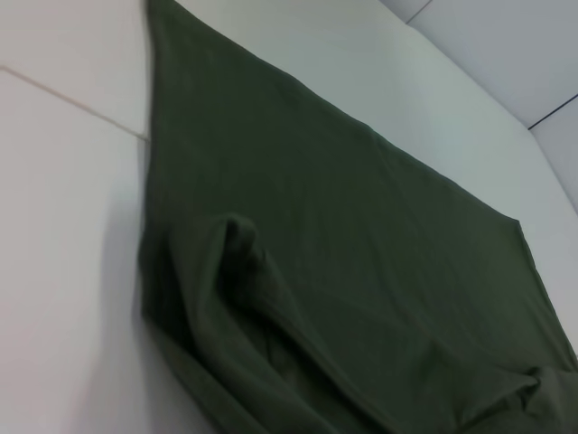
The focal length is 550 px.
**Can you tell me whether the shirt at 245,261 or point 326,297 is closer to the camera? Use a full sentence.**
In the comparison between the shirt at 245,261 and point 326,297, the closer to the camera is the shirt at 245,261.

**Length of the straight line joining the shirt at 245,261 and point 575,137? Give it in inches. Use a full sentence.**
The distance separating the shirt at 245,261 and point 575,137 is roughly 38.3 inches.

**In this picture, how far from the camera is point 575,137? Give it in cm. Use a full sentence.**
Point 575,137 appears at a camera distance of 106.1 centimetres.

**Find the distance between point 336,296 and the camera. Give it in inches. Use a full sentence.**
Looking through the camera, point 336,296 is about 14.1 inches away.

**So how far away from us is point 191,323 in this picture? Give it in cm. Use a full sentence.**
Point 191,323 lies at roughly 26.3 centimetres from the camera.

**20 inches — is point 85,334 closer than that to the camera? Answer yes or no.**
Yes

